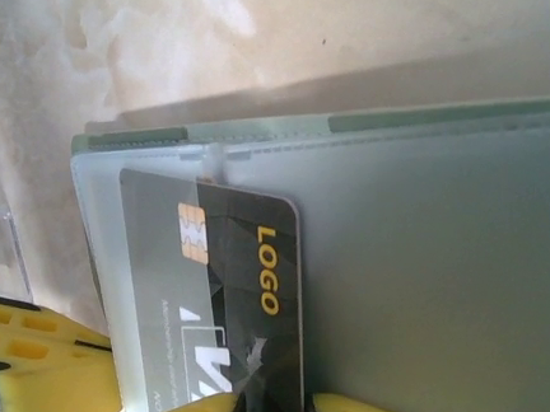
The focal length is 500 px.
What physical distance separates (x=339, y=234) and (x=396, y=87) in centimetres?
2.3

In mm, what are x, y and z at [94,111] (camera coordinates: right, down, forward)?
(-52, -27, 145)

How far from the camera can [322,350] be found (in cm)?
8.3

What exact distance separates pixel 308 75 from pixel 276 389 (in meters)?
0.055

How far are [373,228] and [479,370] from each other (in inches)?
0.94

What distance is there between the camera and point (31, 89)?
17.8cm

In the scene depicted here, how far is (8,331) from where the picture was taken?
13.8 centimetres

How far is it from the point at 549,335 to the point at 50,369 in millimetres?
114

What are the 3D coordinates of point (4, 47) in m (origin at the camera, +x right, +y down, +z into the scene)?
(-0.102, -0.060, 0.189)

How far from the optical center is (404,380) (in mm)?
74

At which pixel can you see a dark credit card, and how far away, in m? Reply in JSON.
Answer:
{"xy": [236, 286], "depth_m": 0.092}

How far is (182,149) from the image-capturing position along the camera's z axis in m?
0.095

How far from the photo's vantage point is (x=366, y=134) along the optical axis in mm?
70

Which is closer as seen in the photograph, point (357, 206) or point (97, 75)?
point (357, 206)

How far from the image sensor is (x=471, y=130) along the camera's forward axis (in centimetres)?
6.1

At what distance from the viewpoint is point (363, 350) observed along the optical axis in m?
0.078

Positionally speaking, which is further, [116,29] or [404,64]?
[116,29]

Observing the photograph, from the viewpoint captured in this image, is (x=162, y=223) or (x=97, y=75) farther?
(x=97, y=75)
